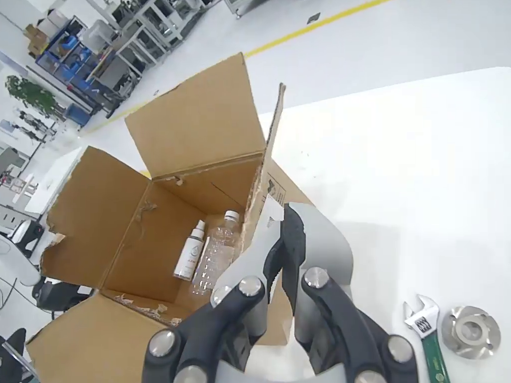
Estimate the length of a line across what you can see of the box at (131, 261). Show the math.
Real size ≈ 39.9 cm
Endpoints: (41, 381), (253, 100)
Size in the image = √((253 - 41)² + (381 - 100)²) = 352 px
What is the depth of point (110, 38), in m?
4.302
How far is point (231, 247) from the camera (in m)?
0.465
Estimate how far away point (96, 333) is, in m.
0.299
